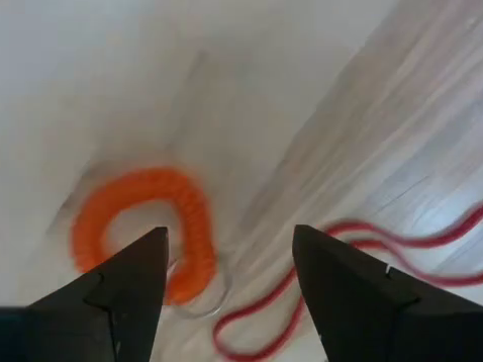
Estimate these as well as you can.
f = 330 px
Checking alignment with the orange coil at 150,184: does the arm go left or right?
Easy: left.

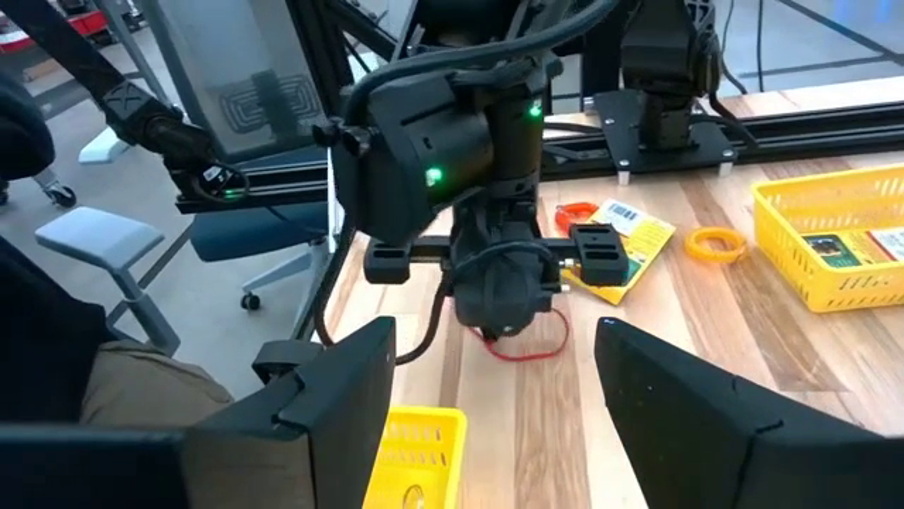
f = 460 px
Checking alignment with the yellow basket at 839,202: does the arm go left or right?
Easy: right.

